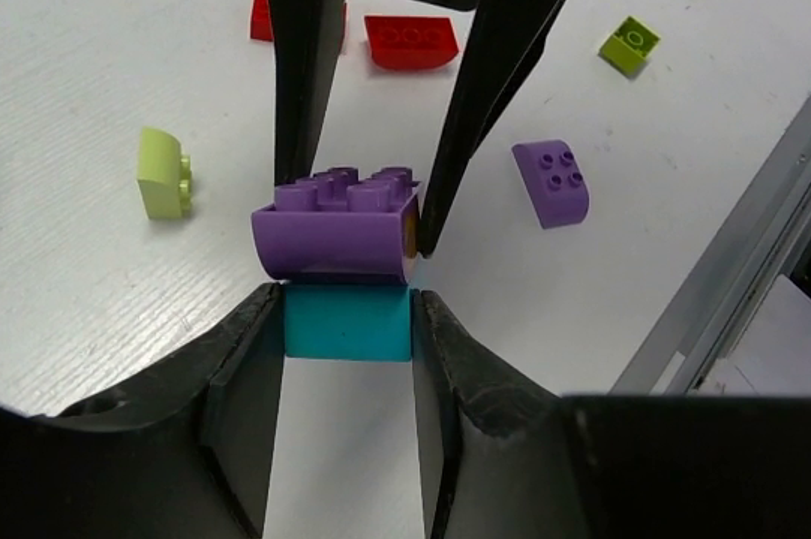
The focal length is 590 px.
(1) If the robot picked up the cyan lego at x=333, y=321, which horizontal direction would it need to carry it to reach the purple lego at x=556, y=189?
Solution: right
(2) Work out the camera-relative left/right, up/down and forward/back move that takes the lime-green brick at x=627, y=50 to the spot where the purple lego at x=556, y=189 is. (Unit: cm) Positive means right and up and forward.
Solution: -7.7, -11.4, -6.8
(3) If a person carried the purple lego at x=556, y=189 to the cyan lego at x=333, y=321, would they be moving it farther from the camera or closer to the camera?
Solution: closer
